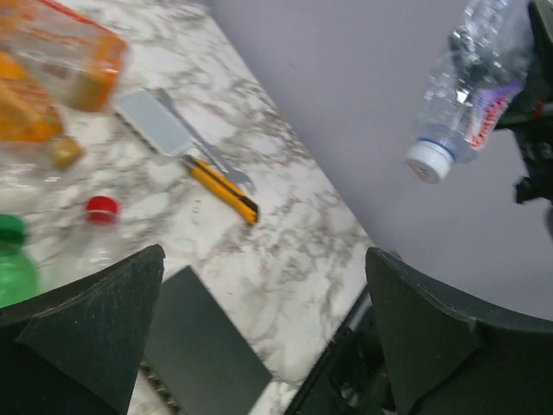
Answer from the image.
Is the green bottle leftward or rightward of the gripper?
Left
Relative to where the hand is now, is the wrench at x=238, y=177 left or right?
Left
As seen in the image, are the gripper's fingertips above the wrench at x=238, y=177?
No
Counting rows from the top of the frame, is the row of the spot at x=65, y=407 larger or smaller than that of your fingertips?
Larger
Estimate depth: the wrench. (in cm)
Approximately 54.4 cm
